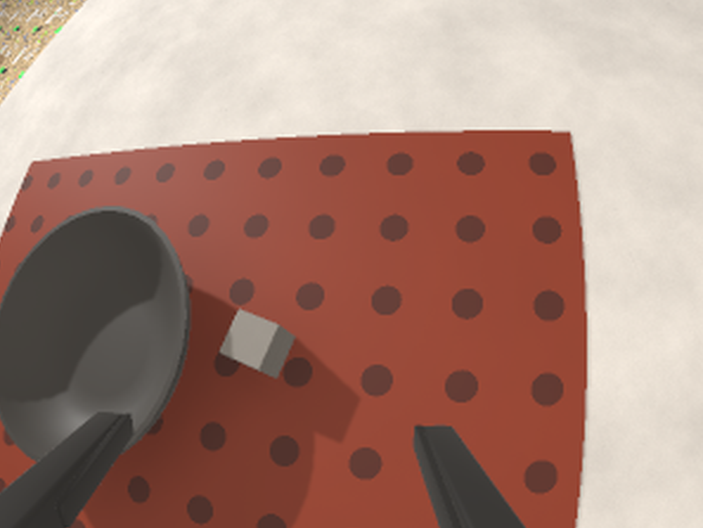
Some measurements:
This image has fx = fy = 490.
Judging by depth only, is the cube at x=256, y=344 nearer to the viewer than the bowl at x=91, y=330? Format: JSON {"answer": true}
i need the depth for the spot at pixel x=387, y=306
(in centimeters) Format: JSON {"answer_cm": 22.3}
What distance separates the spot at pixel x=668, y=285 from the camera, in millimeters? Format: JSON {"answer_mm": 194}
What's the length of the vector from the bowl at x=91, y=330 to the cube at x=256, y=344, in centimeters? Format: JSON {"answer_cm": 11.8}
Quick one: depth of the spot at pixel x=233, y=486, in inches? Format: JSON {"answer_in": 8.1}
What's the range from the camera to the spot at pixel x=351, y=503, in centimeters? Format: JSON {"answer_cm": 19.2}
